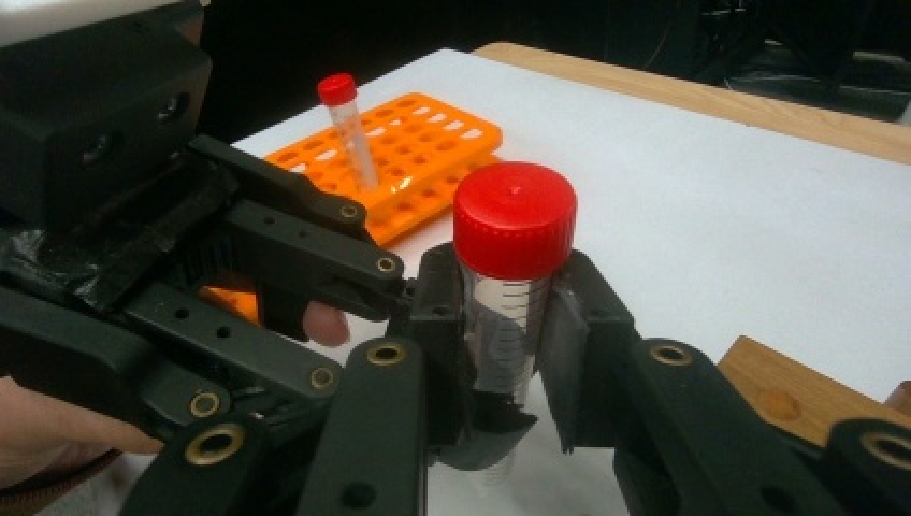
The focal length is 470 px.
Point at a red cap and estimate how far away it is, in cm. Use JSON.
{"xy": [514, 205], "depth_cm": 6.5}
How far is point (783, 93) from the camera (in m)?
1.606
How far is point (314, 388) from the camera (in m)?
0.096
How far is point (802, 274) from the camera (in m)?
0.264
